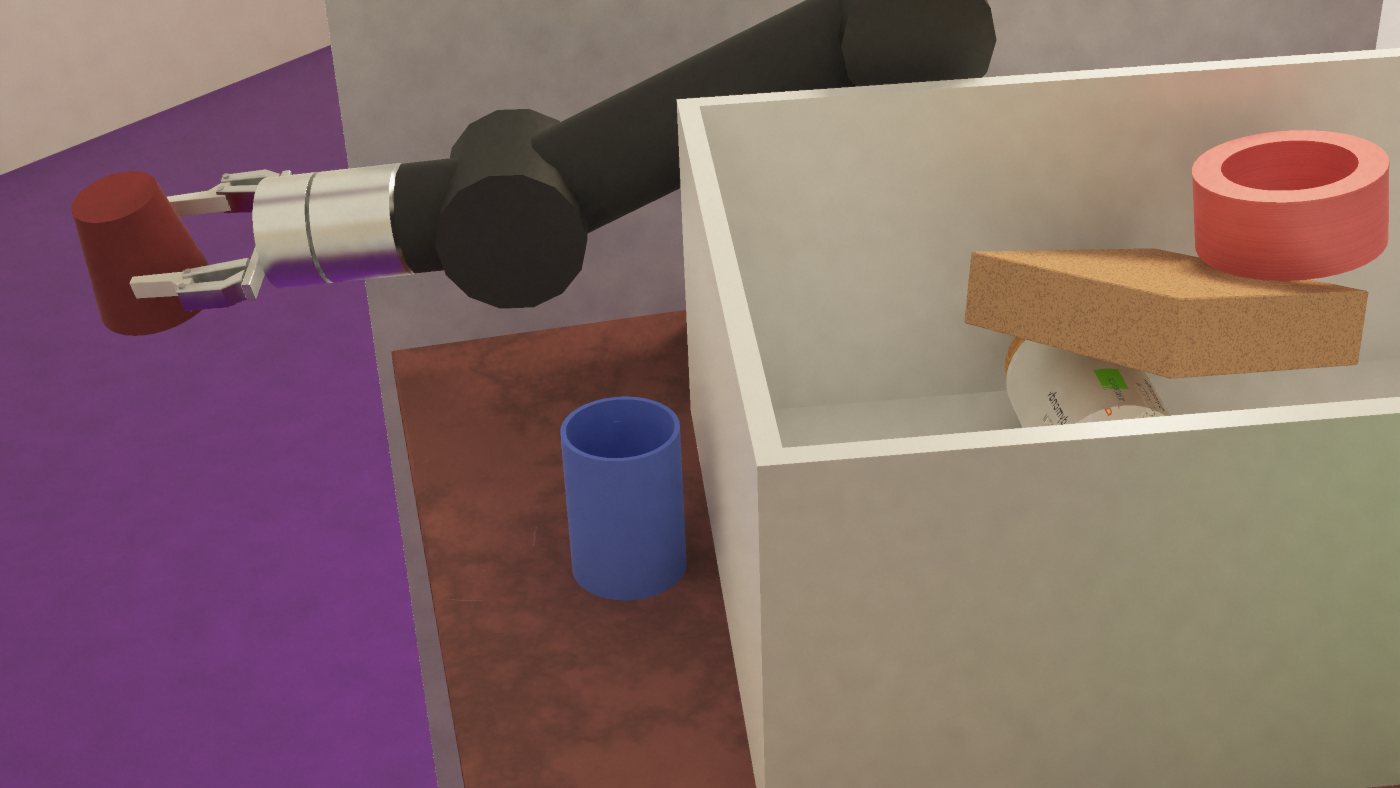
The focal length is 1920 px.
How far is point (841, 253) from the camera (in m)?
1.202
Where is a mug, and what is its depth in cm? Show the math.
Location: (624, 497)
Opposite edges: (618, 397), (630, 599)
Size in the image = sqrt((630 - 618)^2 + (599 - 397)^2) = 202 px
Real size: about 11.6 cm
Depth = focal length * real size / size in the image = 1920 * 11.6 / 202 = 110.3 cm
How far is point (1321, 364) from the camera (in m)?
1.065
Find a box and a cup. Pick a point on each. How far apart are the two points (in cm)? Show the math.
Box: at (1164, 311), depth: about 99.9 cm
Cup: at (131, 247), depth: about 124.3 cm
Gap in the image plane: about 61.3 cm
Depth gap = 124.3 - 99.9 = 24.4 cm
Straight-line distance = sqrt(gap in the image plane^2 + depth gap^2) = sqrt(61.3^2 + 24.4^2) = 66.0 cm
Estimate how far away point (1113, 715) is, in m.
0.904
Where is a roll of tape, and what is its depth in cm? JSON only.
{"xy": [1292, 218], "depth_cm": 106.3}
